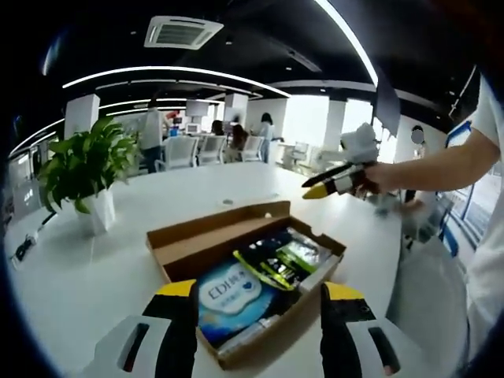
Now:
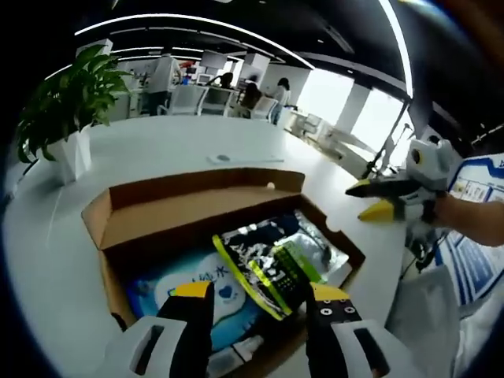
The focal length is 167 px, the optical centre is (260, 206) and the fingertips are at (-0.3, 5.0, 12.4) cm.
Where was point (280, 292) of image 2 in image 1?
[284, 278]
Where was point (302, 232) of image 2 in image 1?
[295, 241]
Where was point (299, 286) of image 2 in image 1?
[297, 272]
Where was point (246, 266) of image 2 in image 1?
[258, 266]
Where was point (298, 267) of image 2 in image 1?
[294, 262]
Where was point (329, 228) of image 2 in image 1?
[314, 234]
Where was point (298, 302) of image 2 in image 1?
[297, 281]
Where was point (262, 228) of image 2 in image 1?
[265, 243]
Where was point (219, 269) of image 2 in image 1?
[240, 272]
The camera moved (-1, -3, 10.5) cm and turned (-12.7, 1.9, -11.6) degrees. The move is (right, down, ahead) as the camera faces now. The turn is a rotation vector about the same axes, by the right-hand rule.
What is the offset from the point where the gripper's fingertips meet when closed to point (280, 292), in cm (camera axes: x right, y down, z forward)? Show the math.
In image 1: (284, 278)
Lens distortion: small
Without the rotation = (284, 278) rotated by (12.7, -1.9, 11.6) degrees = (267, 240)
Disparity in y = 240 - 292 = -52 px
Pixels from centre = 240 - 206 = 34 px
Depth = (focal length * move down - pixels from centre * move ahead) / disparity = (167 * (-3) - 34 * 10.5) / (-52) = (-501 - 357) / (-52) = -858 / (-52) = 16.5 cm
Right of the camera ≈ 2.3 cm
Down from the camera ≈ 9.4 cm
Offset = (right, down, depth) - fingertips = (2.3, 9.4, 16.5) - (-0.3, 5.0, 12.4) = (2.6, 4.4, 4.1) cm
Would closing now pinch that exact spot? no
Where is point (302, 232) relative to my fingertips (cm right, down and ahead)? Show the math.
In image 1: (295, 241)
Lens distortion: small
Without the rotation = (295, 241) rotated by (12.7, -1.9, 11.6) degrees = (285, 209)
Disparity in y = 209 - 232 = -23 px
Pixels from centre = 209 - 206 = 3 px
Depth = (focal length * move down - pixels from centre * move ahead) / disparity = (167 * (-3) - 3 * 10.5) / (-23) = (-501 - 31.5) / (-23) = -532.5 / (-23) = 23.2 cm
Right of the camera ≈ 6.1 cm
Down from the camera ≈ 3.8 cm
Offset = (right, down, depth) - fingertips = (6.1, 3.8, 23.2) - (-0.3, 5.0, 12.4) = (6.4, -1.2, 10.8) cm
Would closing now pinch that exact spot? no
